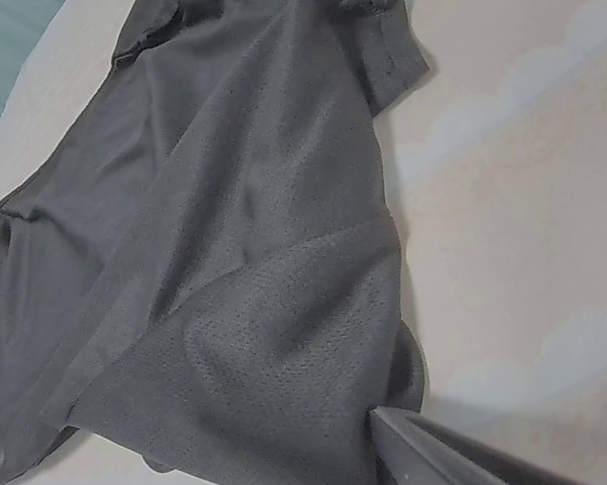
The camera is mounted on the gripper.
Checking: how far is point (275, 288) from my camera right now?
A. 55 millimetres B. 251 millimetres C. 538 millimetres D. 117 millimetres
D
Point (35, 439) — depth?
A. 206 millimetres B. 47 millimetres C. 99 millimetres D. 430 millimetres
A
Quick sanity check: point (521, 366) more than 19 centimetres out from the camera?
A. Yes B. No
B
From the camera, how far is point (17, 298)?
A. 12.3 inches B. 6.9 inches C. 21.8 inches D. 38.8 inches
A
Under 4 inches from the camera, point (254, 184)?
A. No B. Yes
A
